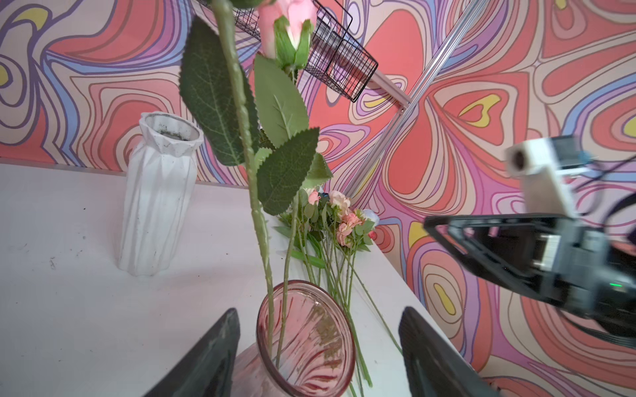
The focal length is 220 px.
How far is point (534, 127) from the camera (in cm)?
59.1
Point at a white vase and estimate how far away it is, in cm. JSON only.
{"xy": [162, 166], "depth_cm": 27.5}
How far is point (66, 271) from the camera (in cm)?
31.7
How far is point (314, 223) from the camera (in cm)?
63.6
